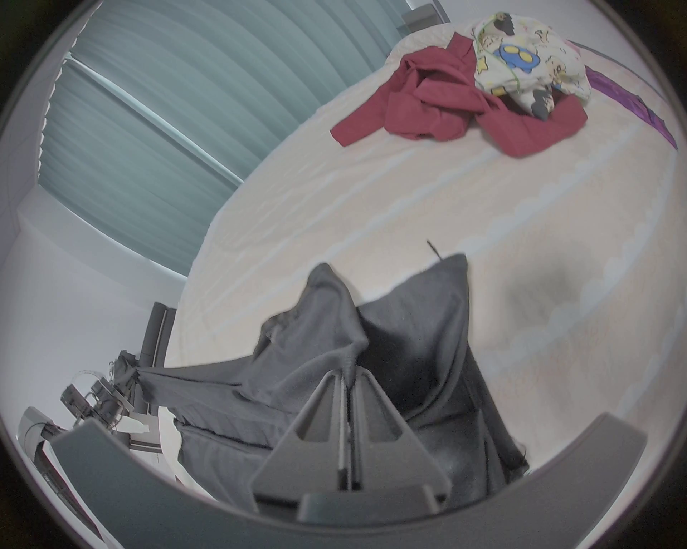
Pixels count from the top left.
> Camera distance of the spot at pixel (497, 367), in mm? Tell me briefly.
The spot at pixel (497, 367) lies at roughly 84 millimeters from the camera.
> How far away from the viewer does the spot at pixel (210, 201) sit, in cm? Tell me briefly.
In this image, the depth of the spot at pixel (210, 201) is roughly 134.7 centimeters.
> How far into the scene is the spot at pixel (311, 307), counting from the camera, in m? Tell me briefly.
From the viewpoint of this photo, the spot at pixel (311, 307) is 0.172 meters away.
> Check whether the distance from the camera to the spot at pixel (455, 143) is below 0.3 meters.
yes
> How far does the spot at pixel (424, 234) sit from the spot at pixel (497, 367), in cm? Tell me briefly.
From the spot at pixel (497, 367) to the spot at pixel (424, 234) it is 11.3 centimeters.
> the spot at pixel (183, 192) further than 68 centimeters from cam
yes
